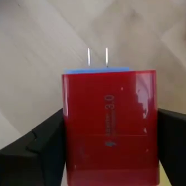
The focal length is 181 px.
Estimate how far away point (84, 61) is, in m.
0.15
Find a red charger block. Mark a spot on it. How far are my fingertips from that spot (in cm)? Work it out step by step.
Where the fingertips would meet: at (111, 116), depth ≈ 10.9 cm
Red charger block: at (109, 124), depth ≈ 8.3 cm
Ahead = object depth − fingertip depth = 8.3 − 10.9 = -2.6 cm
Right of the fingertips ≈ -0.3 cm
Down from the fingertips ≈ 0.0 cm
Straight-line distance = √(ahead² + right² + down²) = √((-2.6)² + (-0.3)² + 0.0²) = 2.6 cm
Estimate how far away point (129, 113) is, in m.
0.08
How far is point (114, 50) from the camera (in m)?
0.15
